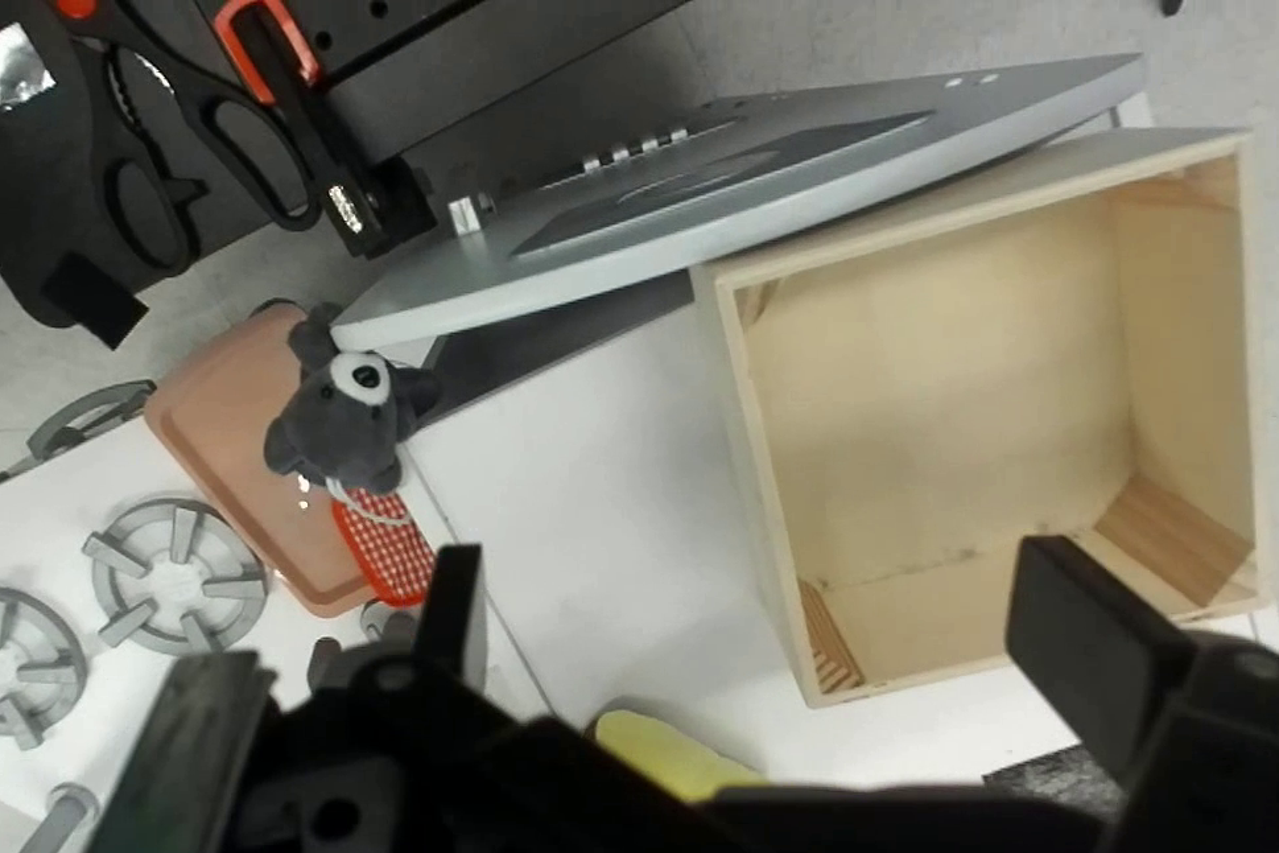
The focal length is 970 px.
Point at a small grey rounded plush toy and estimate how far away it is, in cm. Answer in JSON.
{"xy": [359, 404], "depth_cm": 29.5}
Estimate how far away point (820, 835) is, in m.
0.090
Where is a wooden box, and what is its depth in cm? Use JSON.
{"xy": [981, 345], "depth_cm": 30.5}
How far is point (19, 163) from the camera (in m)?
0.414
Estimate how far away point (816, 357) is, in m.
0.306
